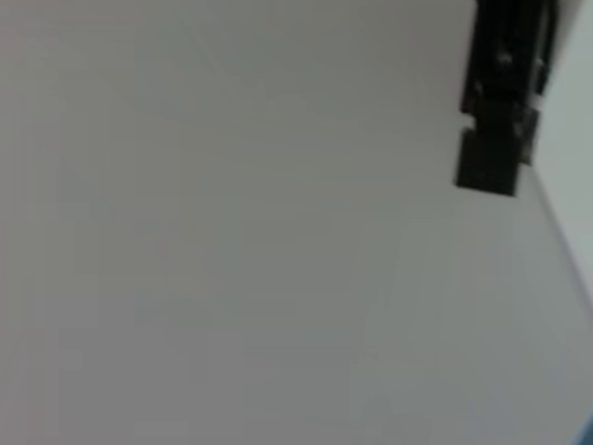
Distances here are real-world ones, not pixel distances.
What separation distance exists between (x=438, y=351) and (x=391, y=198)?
13.4cm

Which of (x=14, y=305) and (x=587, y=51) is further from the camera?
(x=587, y=51)

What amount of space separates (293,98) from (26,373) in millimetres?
319

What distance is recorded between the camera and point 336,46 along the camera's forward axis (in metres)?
0.833

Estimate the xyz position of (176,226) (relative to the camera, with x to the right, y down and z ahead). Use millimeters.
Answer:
(-76, 3, 643)

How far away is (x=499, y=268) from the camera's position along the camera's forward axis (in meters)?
0.667

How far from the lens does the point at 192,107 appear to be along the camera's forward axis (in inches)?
29.07

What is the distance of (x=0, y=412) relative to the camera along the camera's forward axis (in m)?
0.521

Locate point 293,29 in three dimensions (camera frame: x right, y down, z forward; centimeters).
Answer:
(-0.2, -15.9, 84.2)

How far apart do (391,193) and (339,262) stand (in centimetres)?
8.3

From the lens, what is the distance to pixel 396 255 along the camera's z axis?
2.167 ft

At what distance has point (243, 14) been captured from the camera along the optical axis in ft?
2.776

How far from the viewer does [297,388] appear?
56.7 centimetres

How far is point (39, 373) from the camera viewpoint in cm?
54.3

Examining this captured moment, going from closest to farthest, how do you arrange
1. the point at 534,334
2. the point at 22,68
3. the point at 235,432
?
the point at 235,432 < the point at 534,334 < the point at 22,68

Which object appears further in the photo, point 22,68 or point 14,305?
point 22,68

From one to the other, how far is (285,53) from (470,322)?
0.292 m

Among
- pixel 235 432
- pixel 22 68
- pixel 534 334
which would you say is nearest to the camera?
pixel 235 432

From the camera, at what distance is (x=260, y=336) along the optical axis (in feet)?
1.933

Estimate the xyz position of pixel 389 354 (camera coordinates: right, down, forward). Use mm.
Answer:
(53, 76, 597)

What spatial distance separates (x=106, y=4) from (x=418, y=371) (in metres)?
0.412

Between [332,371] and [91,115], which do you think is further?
[91,115]

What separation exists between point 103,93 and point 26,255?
0.173 meters
